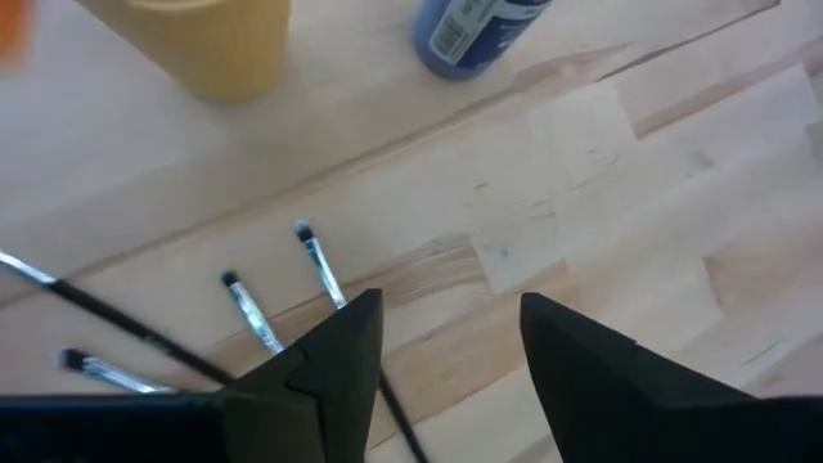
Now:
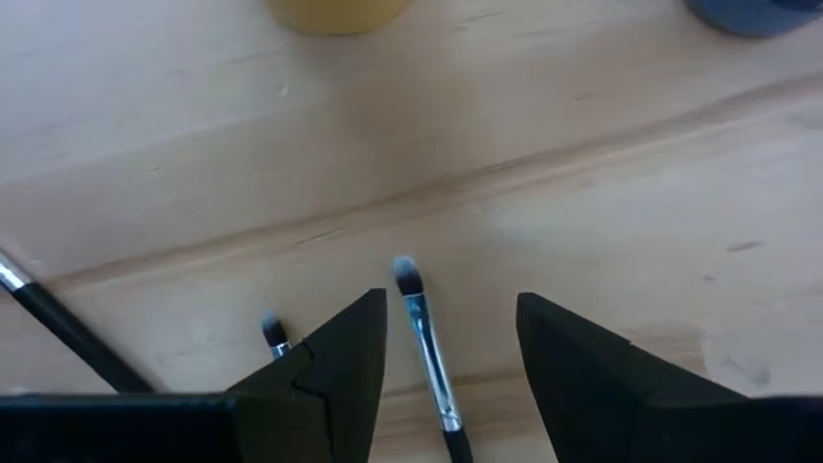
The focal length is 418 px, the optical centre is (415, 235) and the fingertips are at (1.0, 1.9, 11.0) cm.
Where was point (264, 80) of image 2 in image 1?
[194, 131]
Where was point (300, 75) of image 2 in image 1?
[218, 125]
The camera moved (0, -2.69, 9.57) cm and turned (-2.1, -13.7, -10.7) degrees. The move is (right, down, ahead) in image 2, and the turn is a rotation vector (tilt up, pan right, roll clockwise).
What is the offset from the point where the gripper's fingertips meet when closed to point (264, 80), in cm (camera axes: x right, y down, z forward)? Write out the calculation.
Same point in image 1: (194, 131)
Lens distortion: small
Without the rotation = (194, 131) rotated by (2.1, 13.7, 10.7) degrees = (329, 96)
Parallax in x = 329 - 264 = 65 px
Pixels from centre = 329 - 415 = -86 px
Depth = (focal length · move right - pixels from centre · move ahead) / parallax = (418 · 0 - (-86) · 9.57) / 65 = (0 - (-823.02)) / 65 = 823.02 / 65 = 12.7 cm
Right of the camera = (x - centre x) · depth / focal length = (264 - 415) · 12.7 / 418 = -4.6 cm
Down from the camera = (y - centre y) · depth / focal length = (80 - 235) · 12.7 / 418 = -4.7 cm
From the fingertips = (right, down, depth) - fingertips = (-4.6, -4.7, 12.7) - (1.0, 1.9, 11.0) = (-5.6, -6.6, 1.7) cm
If I closed now, would that point be between the fingertips? no
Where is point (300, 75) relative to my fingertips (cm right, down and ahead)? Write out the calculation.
Same point in image 1: (218, 125)
Lens distortion: small
Without the rotation = (218, 125) rotated by (2.1, 13.7, 10.7) degrees = (351, 93)
Parallax in x = 351 - 300 = 51 px
Pixels from centre = 351 - 415 = -64 px
Depth = (focal length · move right - pixels from centre · move ahead) / parallax = (418 · 0 - (-64) · 9.57) / 51 = (0 - (-612.48)) / 51 = 612.48 / 51 = 12.0 cm
Right of the camera = (x - centre x) · depth / focal length = (300 - 415) · 12.0 / 418 = -3.3 cm
Down from the camera = (y - centre y) · depth / focal length = (75 - 235) · 12.0 / 418 = -4.6 cm
From the fingertips = (right, down, depth) - fingertips = (-3.3, -4.6, 12.0) - (1.0, 1.9, 11.0) = (-4.3, -6.5, 1.0) cm
If I closed now, would that point be between the fingertips? no
